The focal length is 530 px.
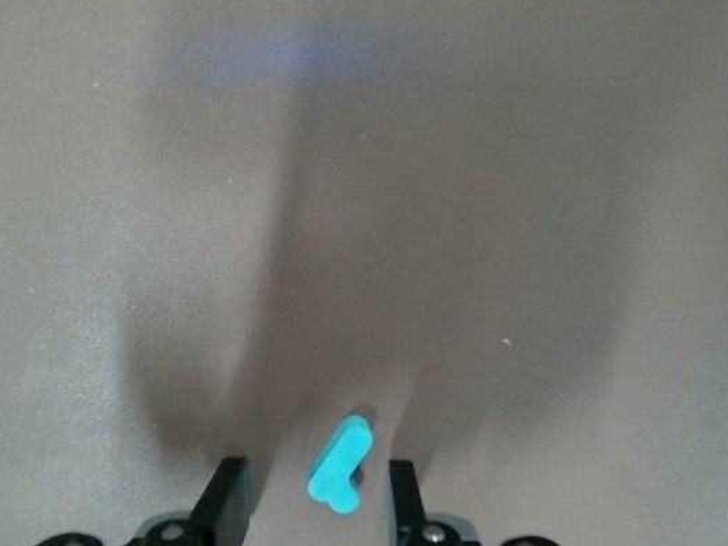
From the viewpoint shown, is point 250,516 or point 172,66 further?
point 250,516

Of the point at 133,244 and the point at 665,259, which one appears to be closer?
the point at 133,244

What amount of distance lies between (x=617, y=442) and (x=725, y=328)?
1.96 inches

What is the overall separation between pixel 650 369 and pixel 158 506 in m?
0.157

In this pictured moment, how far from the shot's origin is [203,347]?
0.147m

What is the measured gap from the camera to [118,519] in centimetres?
15.1

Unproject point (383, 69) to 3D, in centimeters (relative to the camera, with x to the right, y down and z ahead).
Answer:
(0.5, -5.4, 14.2)

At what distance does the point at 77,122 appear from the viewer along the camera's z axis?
5.28 inches

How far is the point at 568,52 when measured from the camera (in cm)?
14.8

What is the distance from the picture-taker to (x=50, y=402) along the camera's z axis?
144mm

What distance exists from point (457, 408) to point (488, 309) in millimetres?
32

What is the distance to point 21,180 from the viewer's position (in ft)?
0.441

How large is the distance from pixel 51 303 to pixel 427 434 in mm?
113

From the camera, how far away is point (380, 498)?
0.161 metres

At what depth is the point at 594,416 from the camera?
16.7 cm

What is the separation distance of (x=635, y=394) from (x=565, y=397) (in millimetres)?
24

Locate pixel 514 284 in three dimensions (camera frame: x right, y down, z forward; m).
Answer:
(0.044, 0.004, 0.156)

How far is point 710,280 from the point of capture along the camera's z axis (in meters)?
0.165

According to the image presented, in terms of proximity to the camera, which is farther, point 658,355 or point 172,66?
point 658,355

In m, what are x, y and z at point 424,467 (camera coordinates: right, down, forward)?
(0.019, 0.060, 0.161)

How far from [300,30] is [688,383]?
0.520 feet
